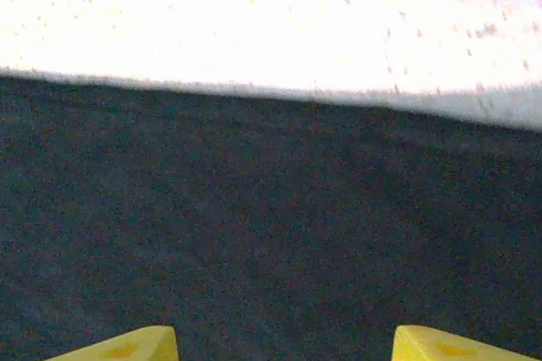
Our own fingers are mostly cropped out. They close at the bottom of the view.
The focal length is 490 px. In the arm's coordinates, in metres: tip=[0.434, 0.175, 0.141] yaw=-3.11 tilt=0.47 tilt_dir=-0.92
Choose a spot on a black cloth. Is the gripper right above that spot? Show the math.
Black cloth: at (58, 219)
Going straight down, the gripper lands at: (364, 227)
Offset right in the picture ~ -0.161 m
Offset up in the picture ~ -0.003 m
Picture right, in the arm's axes = (cos(yaw), sin(yaw)) = (cos(-3.11), sin(-3.11)) = (-1.000, -0.032)
Picture up, in the arm's axes = (-sin(yaw), cos(yaw)) = (0.032, -1.000)
Move = offset right * picture right + offset up * picture up = -0.161 * (-1.000, -0.032) + (-0.003) * (0.032, -1.000) = (0.161, 0.008) m
Target = tip + move = (0.434, 0.175) + (0.161, 0.008) = (0.595, 0.183) m
Length of the move = sqrt(0.161**2 + 0.008**2) = 0.161 m
Lined up (within 0.02 m)? 0.161 >= 0.02, so no
